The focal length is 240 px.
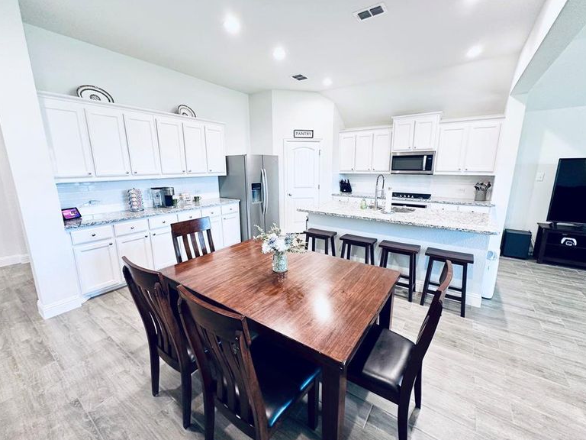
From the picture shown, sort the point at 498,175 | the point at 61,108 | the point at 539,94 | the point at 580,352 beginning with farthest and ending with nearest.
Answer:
the point at 539,94 → the point at 498,175 → the point at 61,108 → the point at 580,352

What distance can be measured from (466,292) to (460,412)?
1.60m

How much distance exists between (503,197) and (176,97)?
5.06m

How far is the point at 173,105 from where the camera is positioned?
400 centimetres

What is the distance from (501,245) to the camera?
4.34 metres

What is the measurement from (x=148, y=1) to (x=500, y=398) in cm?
432

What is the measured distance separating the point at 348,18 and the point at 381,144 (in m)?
3.03

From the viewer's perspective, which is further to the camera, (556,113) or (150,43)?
(556,113)

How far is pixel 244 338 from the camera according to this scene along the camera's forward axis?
0.92 m

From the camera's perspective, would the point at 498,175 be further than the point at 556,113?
No

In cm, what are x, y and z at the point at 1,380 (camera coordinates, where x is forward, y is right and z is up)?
(184, -221, -122)

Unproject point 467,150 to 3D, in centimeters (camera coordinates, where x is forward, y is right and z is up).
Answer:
(441, 314, 125)

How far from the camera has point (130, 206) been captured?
11.5 feet

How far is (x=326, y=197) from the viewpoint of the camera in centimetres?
562

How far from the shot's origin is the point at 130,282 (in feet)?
4.69

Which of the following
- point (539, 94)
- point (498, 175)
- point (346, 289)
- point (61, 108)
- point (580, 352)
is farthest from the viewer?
point (539, 94)

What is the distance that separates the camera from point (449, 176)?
16.1ft

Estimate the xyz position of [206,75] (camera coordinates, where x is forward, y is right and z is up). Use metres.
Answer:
(4.10, -1.49, 2.48)

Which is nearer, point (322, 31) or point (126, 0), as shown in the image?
point (126, 0)

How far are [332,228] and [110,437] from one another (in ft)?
9.56

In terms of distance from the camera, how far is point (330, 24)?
2.65m

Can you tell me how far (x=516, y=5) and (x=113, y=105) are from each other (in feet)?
14.7

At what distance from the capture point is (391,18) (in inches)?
99.8
